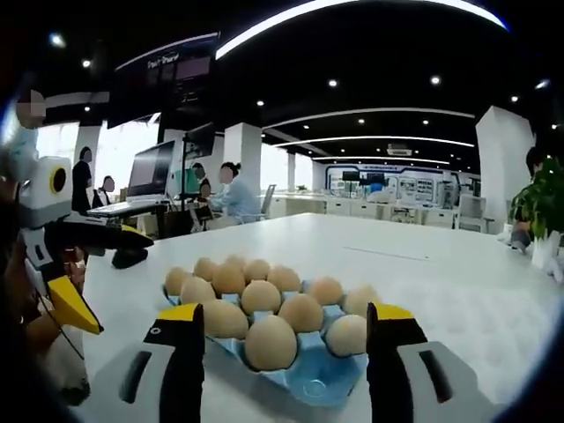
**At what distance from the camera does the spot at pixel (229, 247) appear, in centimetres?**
~47.3 centimetres.

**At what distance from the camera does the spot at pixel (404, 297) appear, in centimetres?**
~22.2 centimetres.

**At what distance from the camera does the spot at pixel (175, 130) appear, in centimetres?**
~387.1 centimetres.

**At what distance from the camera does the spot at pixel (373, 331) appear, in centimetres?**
~6.9 centimetres.

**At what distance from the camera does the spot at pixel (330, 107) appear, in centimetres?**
~352.5 centimetres.

